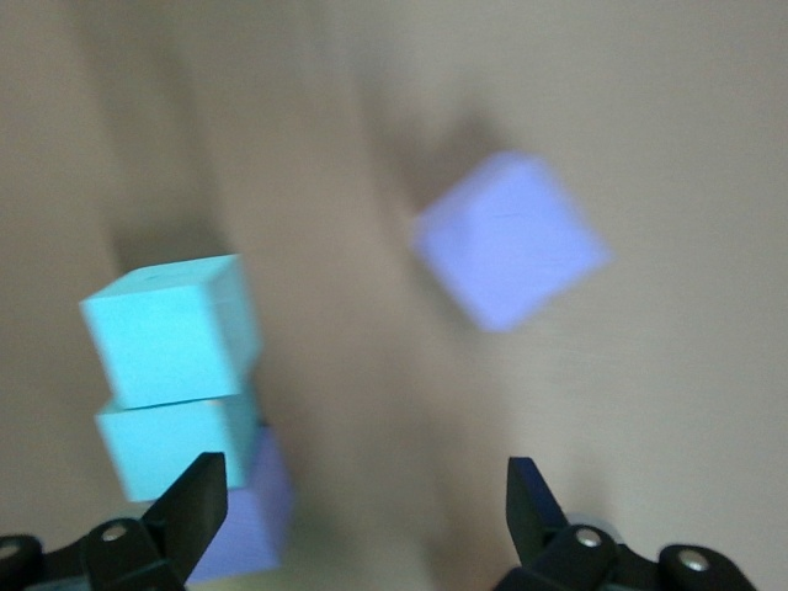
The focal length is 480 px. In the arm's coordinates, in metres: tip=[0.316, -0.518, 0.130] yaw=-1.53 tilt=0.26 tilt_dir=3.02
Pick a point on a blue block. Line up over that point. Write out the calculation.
Blue block: pixel (174, 325)
Spot straight below the gripper: (389, 327)
Offset right in the image ≈ -0.103 m
Offset up in the image ≈ 0.025 m
Image right, in the arm's axes = (cos(yaw), sin(yaw)) = (cos(-1.53), sin(-1.53)) = (0.041, -0.999)
Image up, in the arm's axes = (-sin(yaw), cos(yaw)) = (0.999, 0.041)
Move = offset right × image right + offset up × image up = -0.103 × (0.041, -0.999) + 0.025 × (0.999, 0.041) = (0.021, 0.104) m
Goal = tip + move = (0.316, -0.518) + (0.021, 0.104) = (0.337, -0.414) m
Distance to move = √(0.021² + 0.104²) = 0.106 m
Already lined up (within 0.02 m)? 0.106 ≥ 0.02, so no
